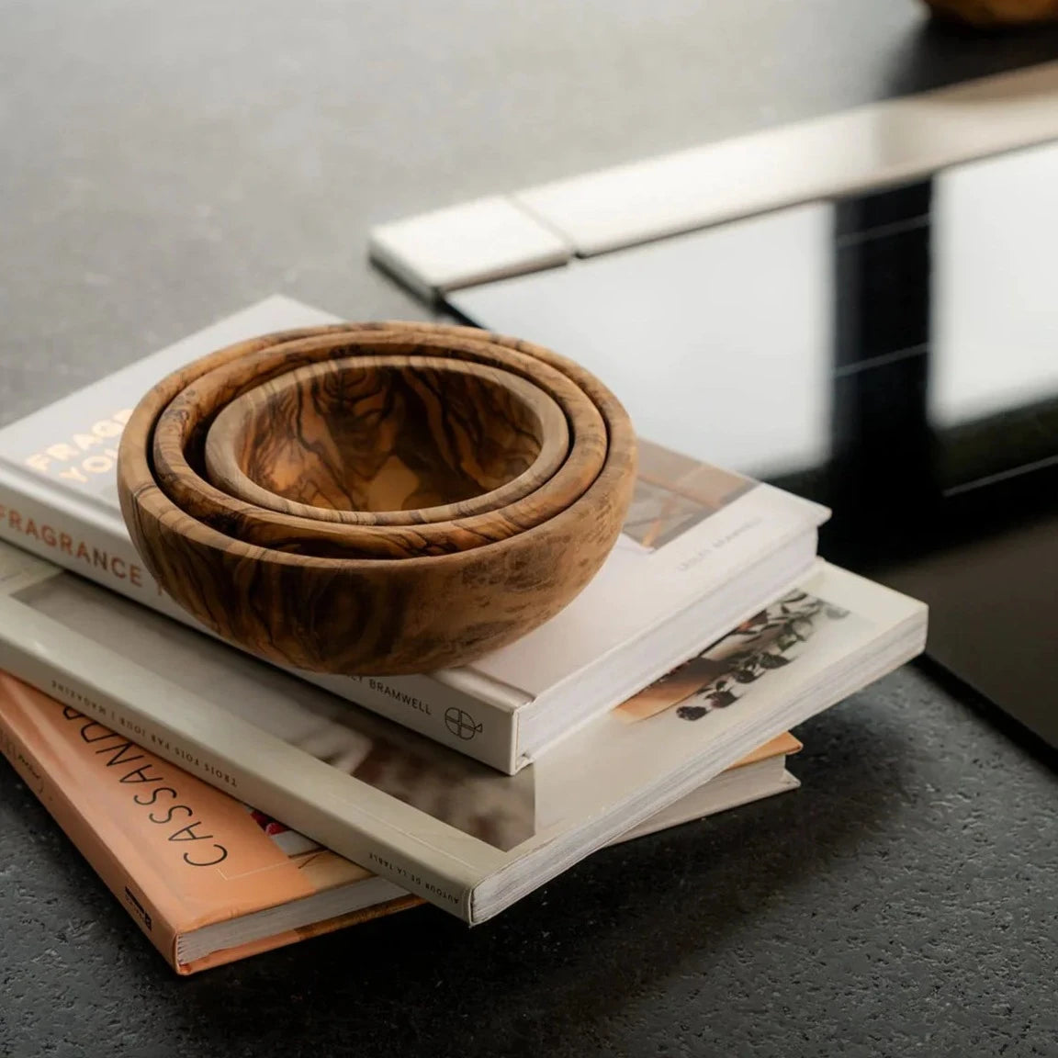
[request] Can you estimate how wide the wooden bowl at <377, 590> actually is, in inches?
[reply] 5.7 inches
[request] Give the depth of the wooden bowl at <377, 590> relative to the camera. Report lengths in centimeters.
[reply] 80.7 centimeters
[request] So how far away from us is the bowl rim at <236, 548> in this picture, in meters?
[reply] 0.811 meters
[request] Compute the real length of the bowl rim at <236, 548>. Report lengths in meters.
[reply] 0.162 meters
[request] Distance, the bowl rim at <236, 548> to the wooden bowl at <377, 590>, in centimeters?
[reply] 4.4 centimeters
